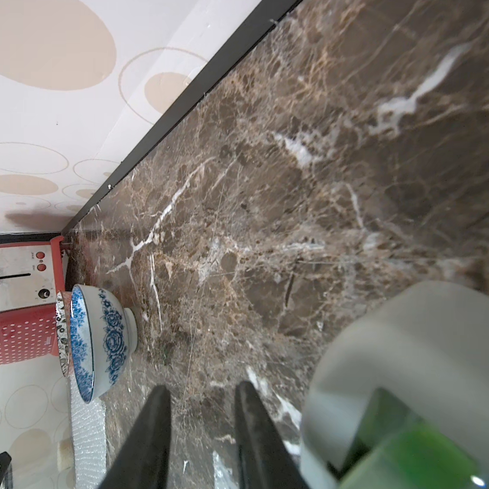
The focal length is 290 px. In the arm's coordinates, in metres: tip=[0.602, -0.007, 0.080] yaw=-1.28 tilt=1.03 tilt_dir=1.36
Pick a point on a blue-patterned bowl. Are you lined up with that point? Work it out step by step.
Blue-patterned bowl: at (104, 327)
Spot straight below the gripper: (324, 350)
Offset right in the picture ≈ -0.208 m
Offset up in the picture ≈ -0.044 m (as if seen from straight overhead; perspective puts the point's pixel above the landing spot)
Picture right, in the arm's axes = (cos(yaw), sin(yaw)) = (cos(-1.28), sin(-1.28)) = (0.287, -0.958)
Picture up, in the arm's axes = (-sin(yaw), cos(yaw)) = (0.958, 0.287)
Move = offset right · picture right + offset up · picture up = -0.208 · (0.287, -0.958) + (-0.044) · (0.958, 0.287) = (-0.102, 0.187) m
Target = tip + move = (0.602, -0.007) + (-0.102, 0.187) = (0.500, 0.180) m
Length of the move = √((-0.102)² + 0.187²) = 0.213 m
Lined up (within 0.02 m)? 0.213 ≥ 0.02, so no
